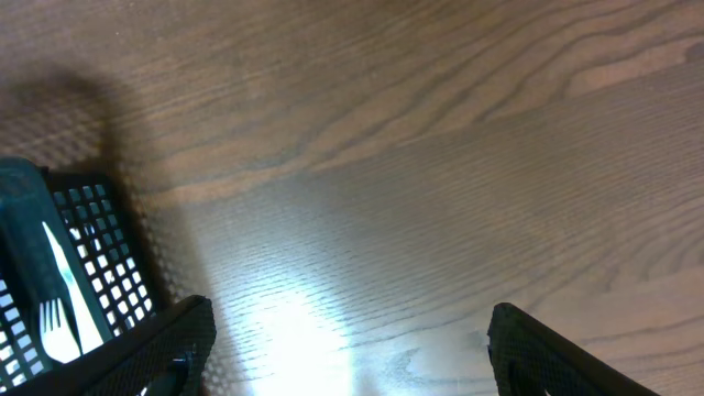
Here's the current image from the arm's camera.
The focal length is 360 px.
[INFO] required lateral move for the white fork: left
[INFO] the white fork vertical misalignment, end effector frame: 6.6 in down
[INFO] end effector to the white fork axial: 5.8 in
